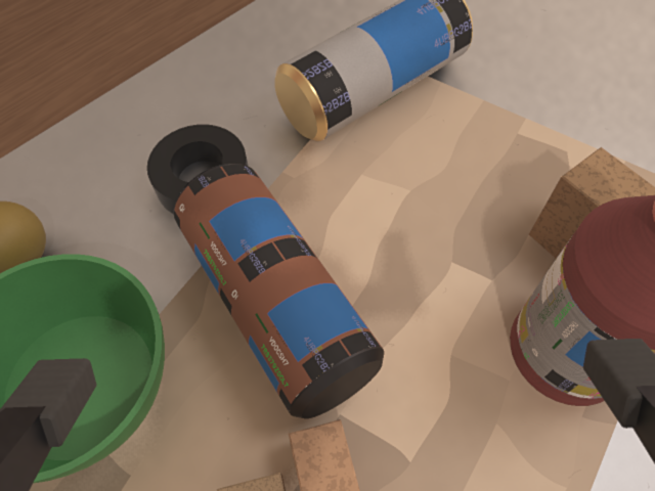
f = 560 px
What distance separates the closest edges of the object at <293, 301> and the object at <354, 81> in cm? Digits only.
5.1
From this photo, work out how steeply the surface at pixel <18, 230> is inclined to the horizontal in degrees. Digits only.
51
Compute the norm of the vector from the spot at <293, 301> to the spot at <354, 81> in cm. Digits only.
15.4
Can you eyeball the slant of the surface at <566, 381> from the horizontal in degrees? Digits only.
90
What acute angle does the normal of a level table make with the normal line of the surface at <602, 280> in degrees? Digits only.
57
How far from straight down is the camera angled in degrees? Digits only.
30
